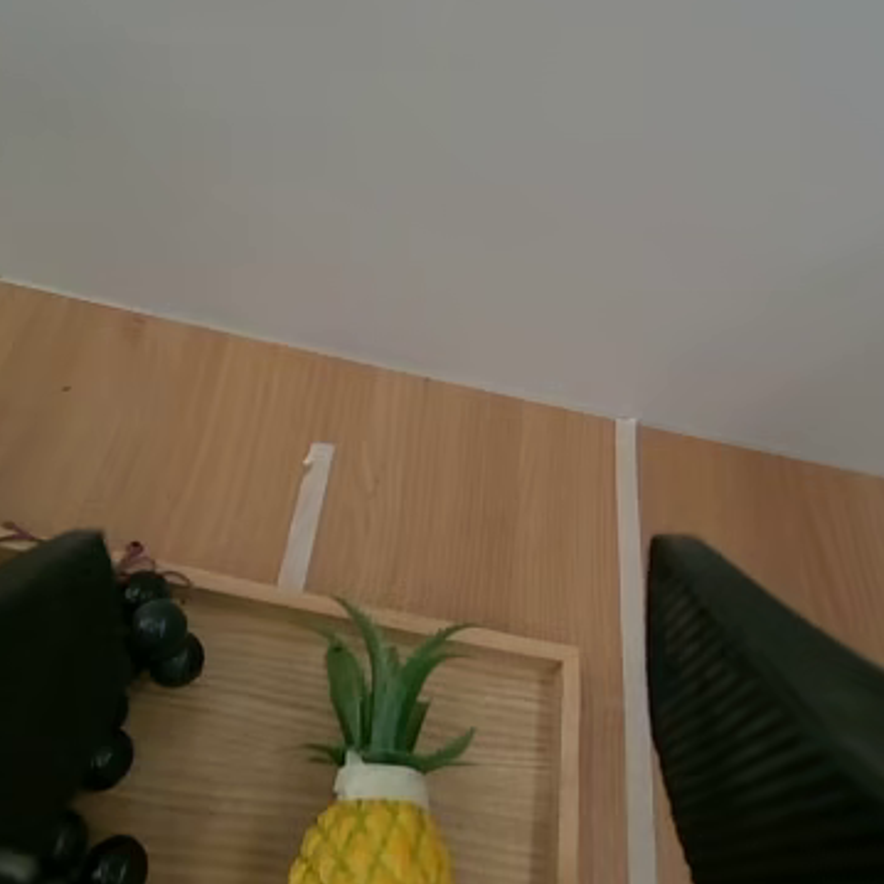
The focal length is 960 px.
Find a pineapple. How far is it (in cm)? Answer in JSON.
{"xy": [373, 843], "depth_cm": 31.2}
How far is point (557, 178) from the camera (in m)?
0.43
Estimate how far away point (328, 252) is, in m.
0.47
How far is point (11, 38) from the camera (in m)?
0.40
